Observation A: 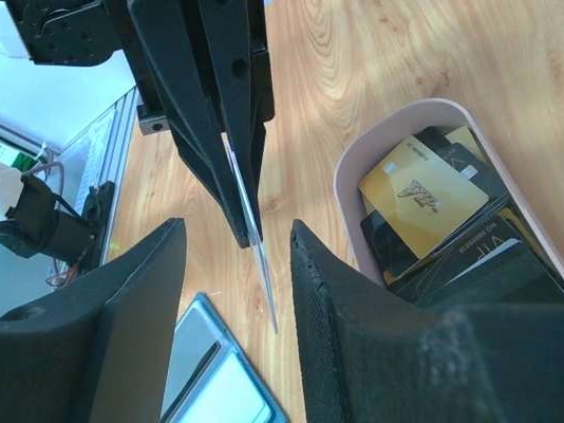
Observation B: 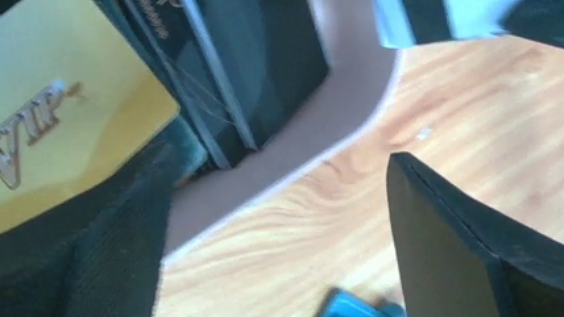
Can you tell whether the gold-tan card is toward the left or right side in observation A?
right
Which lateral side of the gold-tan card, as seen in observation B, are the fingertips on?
right
